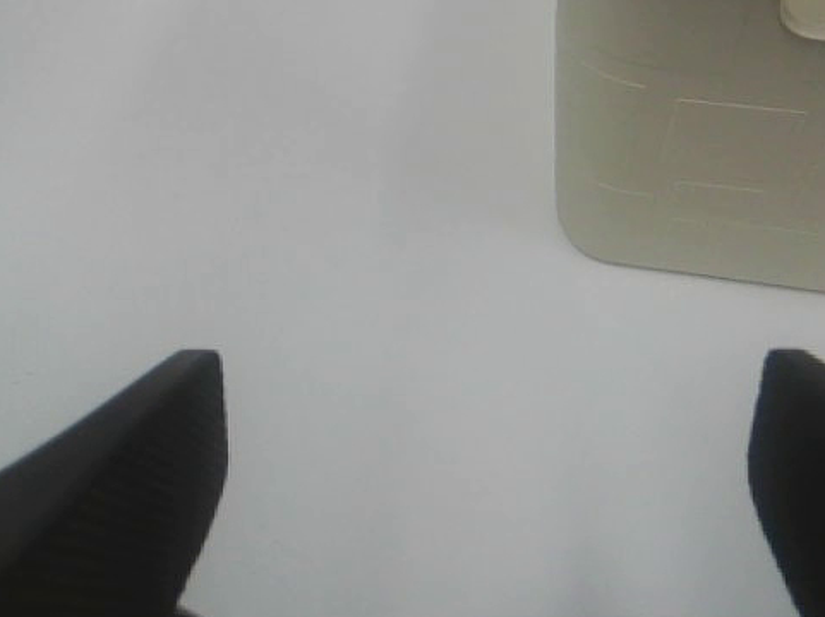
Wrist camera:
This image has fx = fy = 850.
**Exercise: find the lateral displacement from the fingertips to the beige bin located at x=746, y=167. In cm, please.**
Right: 10.6 centimeters.

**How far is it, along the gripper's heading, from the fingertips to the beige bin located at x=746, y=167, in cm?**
21.4 centimeters.

